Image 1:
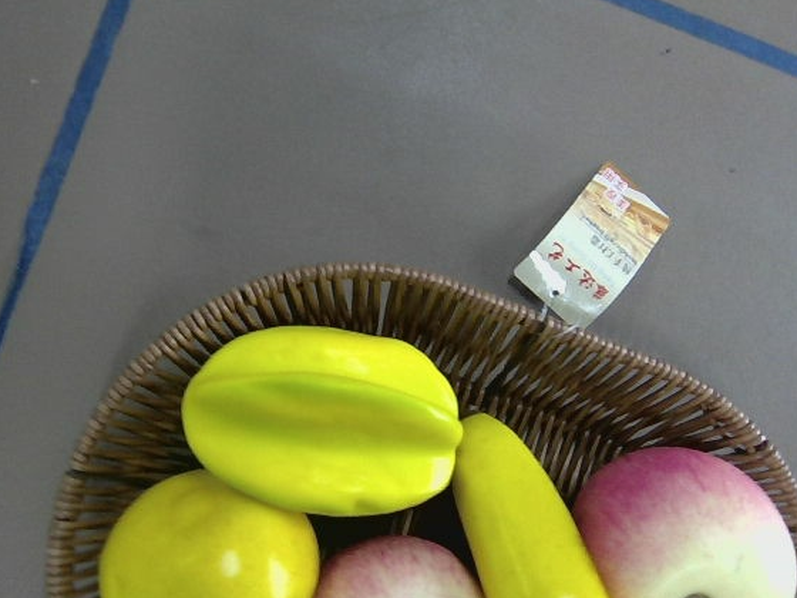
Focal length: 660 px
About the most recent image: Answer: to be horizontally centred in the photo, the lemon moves right.
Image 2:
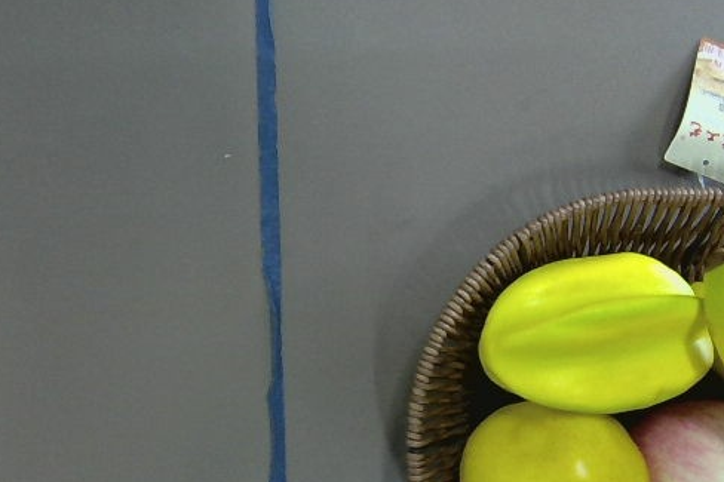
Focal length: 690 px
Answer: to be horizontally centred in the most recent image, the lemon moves left.
